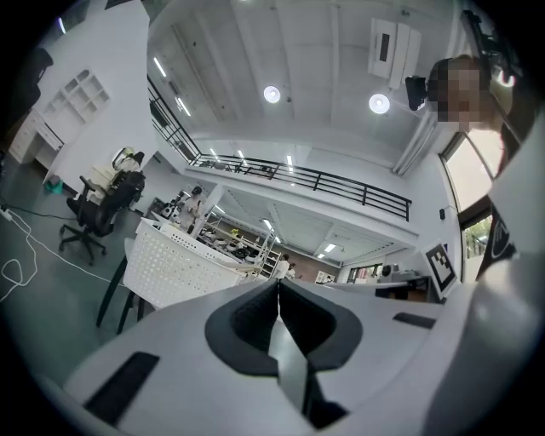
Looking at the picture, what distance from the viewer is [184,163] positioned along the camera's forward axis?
169.89 inches

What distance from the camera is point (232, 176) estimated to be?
3606 millimetres

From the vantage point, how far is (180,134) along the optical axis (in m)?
3.627

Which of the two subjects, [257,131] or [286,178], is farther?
[257,131]

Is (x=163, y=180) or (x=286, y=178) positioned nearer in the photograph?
(x=286, y=178)

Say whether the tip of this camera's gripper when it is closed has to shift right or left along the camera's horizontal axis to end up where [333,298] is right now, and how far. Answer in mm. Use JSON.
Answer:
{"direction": "right", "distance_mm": 28}

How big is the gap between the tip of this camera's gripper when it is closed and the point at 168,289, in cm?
36.4

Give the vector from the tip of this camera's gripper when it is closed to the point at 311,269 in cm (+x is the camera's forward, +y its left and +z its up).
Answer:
(596.1, -185.5, -257.1)

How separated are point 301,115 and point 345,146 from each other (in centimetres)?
173.9

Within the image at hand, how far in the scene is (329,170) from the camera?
343.7 centimetres

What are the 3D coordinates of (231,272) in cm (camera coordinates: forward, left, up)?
(33.4, 12.0, -15.6)

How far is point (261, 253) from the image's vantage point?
2837 mm

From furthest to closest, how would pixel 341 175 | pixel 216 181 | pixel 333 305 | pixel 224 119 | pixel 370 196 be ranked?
1. pixel 224 119
2. pixel 216 181
3. pixel 341 175
4. pixel 370 196
5. pixel 333 305

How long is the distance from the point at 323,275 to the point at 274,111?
7.335m

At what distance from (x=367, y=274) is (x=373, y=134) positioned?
4.882m

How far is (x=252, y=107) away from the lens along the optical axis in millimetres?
3556

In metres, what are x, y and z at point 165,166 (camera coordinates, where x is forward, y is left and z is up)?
(3.968, 4.238, 1.994)

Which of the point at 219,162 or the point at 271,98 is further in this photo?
the point at 219,162

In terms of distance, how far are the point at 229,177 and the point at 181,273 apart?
378.7 cm

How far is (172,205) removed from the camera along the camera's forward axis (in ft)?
14.700

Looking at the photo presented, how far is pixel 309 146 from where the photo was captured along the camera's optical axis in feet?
12.349

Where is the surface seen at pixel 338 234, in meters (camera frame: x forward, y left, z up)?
(3.773, -2.017, -0.543)

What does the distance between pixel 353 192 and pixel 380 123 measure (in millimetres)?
2328

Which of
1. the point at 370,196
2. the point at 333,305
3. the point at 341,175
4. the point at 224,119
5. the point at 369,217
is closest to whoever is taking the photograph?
the point at 333,305

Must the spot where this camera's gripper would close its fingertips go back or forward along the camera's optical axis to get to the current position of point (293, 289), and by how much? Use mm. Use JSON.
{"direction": "back", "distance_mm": 22}

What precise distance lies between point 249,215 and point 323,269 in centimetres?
448.5

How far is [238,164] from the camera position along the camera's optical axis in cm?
427.3
